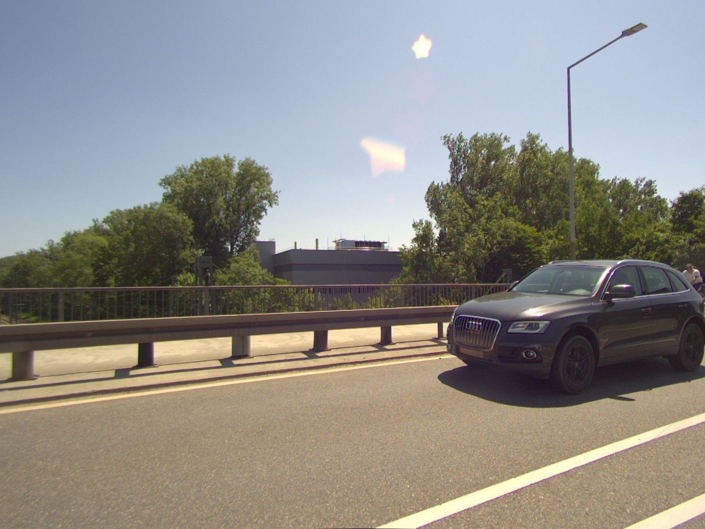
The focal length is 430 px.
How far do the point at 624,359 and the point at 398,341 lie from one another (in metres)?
3.71

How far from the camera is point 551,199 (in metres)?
58.9

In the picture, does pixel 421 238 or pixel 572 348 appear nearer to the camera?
pixel 572 348

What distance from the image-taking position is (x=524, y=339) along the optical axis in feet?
18.2

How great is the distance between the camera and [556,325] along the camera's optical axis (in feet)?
17.3

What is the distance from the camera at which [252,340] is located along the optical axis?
804cm

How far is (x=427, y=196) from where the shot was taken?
7765cm

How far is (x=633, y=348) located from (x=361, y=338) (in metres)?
4.35

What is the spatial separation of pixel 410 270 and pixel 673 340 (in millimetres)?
40097

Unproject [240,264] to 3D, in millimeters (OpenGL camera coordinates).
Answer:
(-14618, -6, -57471)

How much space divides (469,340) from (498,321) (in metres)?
0.46

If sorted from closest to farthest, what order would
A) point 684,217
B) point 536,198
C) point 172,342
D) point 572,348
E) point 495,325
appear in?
point 572,348 → point 495,325 → point 172,342 → point 684,217 → point 536,198

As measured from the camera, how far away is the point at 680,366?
6.42m

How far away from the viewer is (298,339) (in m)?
8.17

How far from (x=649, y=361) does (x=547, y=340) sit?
283cm

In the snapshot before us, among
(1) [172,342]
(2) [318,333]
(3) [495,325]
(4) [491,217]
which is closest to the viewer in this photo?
(3) [495,325]

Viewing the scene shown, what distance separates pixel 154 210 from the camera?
7709 cm

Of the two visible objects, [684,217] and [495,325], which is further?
[684,217]

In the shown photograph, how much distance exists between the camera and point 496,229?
46943 mm

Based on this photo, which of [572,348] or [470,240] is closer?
[572,348]

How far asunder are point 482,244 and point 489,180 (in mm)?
22540

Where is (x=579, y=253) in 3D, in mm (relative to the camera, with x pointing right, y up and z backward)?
(23580, 1137, -44131)

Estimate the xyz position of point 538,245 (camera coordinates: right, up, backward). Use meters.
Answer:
(21.58, 2.15, -49.56)
